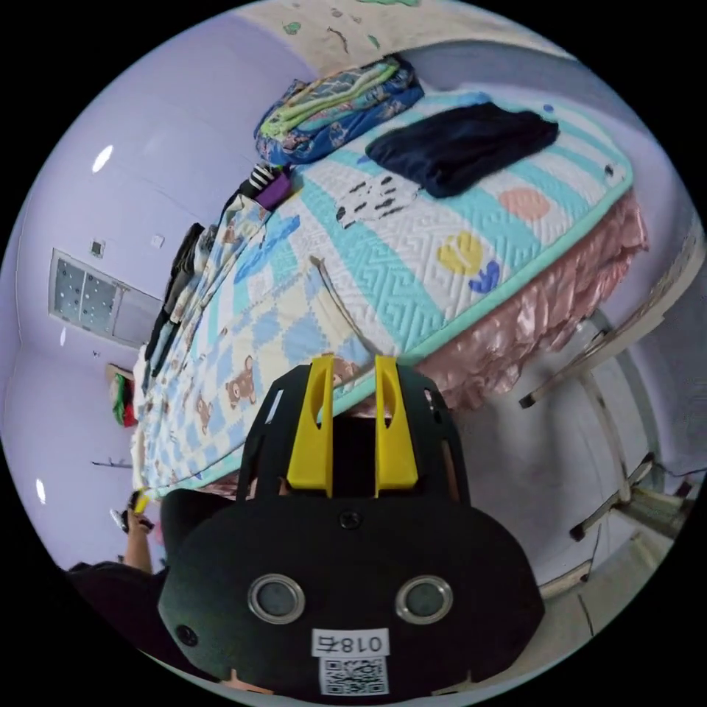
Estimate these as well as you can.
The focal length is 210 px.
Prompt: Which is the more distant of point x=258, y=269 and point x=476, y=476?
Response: point x=476, y=476

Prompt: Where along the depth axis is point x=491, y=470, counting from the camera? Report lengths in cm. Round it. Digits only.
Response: 54

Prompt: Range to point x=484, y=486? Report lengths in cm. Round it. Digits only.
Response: 54

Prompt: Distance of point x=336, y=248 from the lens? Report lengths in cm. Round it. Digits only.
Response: 30

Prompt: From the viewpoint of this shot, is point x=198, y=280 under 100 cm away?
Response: Yes

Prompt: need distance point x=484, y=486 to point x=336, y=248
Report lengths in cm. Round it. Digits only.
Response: 79

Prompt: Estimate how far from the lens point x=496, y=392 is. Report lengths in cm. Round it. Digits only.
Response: 58

